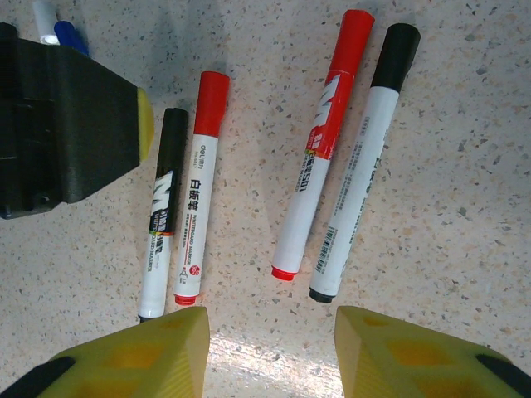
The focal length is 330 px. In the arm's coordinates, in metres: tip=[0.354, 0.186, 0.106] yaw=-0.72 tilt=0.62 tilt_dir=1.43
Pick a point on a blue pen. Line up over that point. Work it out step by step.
Blue pen: at (69, 36)
Going straight down, the gripper lands at: (327, 275)
Gap right in the image ≈ -0.194 m
Gap up in the image ≈ 0.170 m
Image right, in the arm's axes = (cos(yaw), sin(yaw)) = (cos(-0.72), sin(-0.72)) = (0.752, -0.659)
Image up, in the arm's axes = (-sin(yaw), cos(yaw)) = (0.659, 0.752)
Move = gap right * image right + gap up * image up = -0.194 * (0.752, -0.659) + 0.170 * (0.659, 0.752) = (-0.034, 0.256) m
Goal = tip + move = (0.354, 0.186) + (-0.034, 0.256) = (0.320, 0.442) m
Length of the move = sqrt((-0.034)^2 + 0.256^2) = 0.258 m
Lined up already (within 0.02 m)? 0.258 >= 0.02, so no
